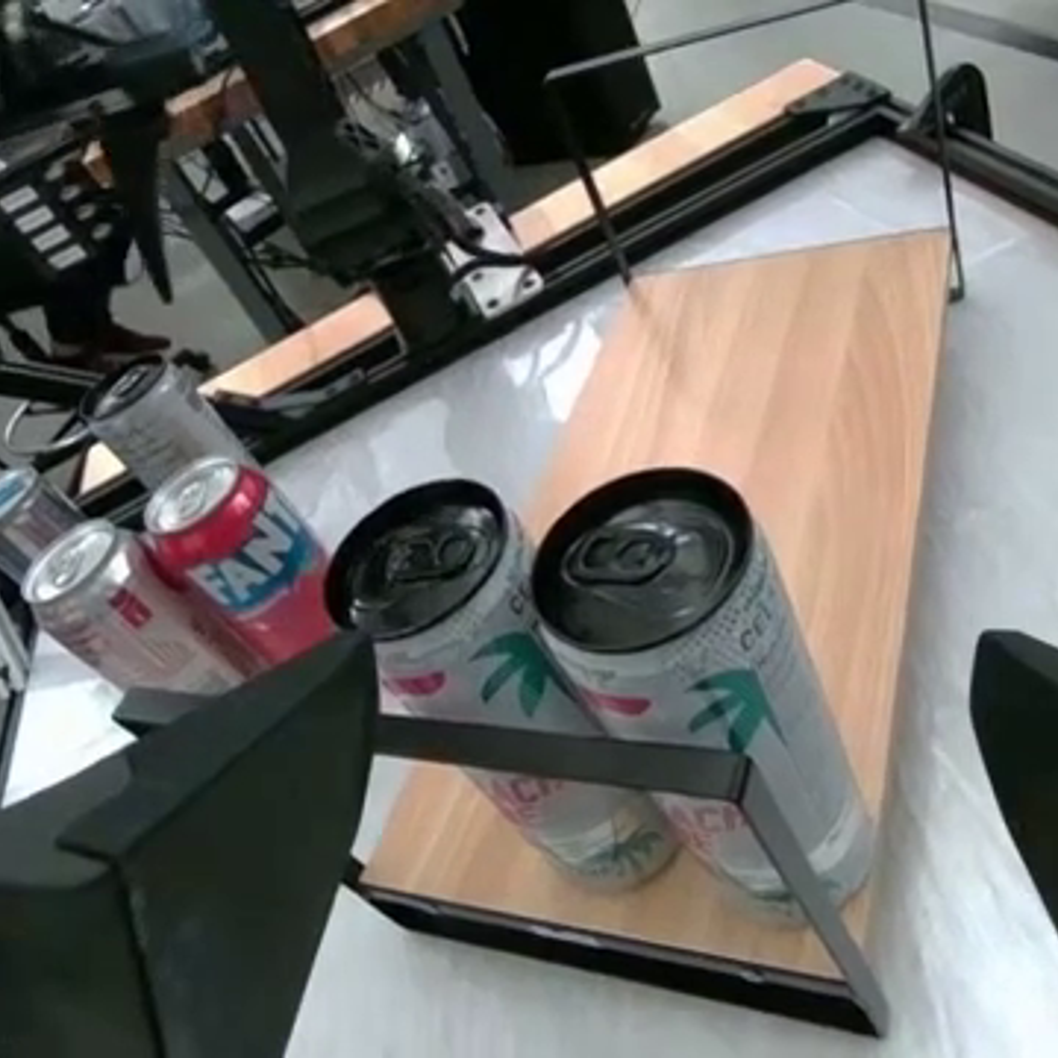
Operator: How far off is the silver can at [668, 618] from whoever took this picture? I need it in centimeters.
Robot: 20.5
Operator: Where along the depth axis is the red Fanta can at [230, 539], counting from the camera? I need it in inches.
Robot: 19.0
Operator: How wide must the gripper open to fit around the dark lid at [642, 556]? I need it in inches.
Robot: 2.1
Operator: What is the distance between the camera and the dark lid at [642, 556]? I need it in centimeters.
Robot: 22.0
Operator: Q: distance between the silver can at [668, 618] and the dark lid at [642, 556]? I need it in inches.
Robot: 0.8
